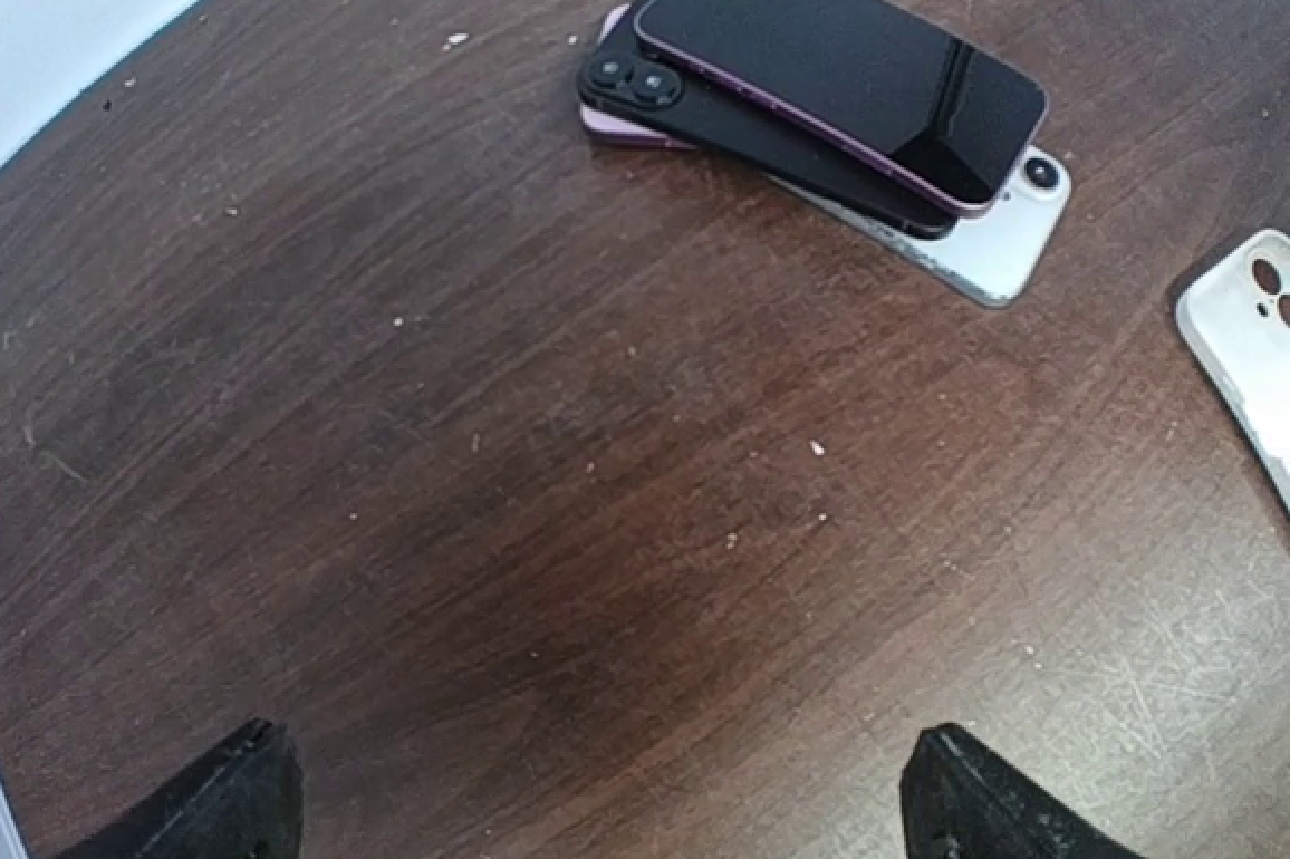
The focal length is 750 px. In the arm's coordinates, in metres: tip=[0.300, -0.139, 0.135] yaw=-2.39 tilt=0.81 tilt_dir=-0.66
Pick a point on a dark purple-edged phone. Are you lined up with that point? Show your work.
Dark purple-edged phone: at (844, 72)
Where the gripper would land if it went straight down: (672, 721)
Offset right in the image: about 0.070 m
Offset up in the image: about 0.205 m
Image right, in the arm's axes = (cos(yaw), sin(yaw)) = (cos(-2.39), sin(-2.39)) = (-0.731, -0.683)
Image up, in the arm's axes = (-sin(yaw), cos(yaw)) = (0.683, -0.731)
Move = offset right * image right + offset up * image up = 0.070 * (-0.731, -0.683) + 0.205 * (0.683, -0.731) = (0.089, -0.198) m
Target = tip + move = (0.300, -0.139) + (0.089, -0.198) = (0.389, -0.337) m
Length of the move = sqrt(0.089^2 + (-0.198)^2) = 0.217 m
Lined up (within 0.02 m)? 0.217 >= 0.02, so no
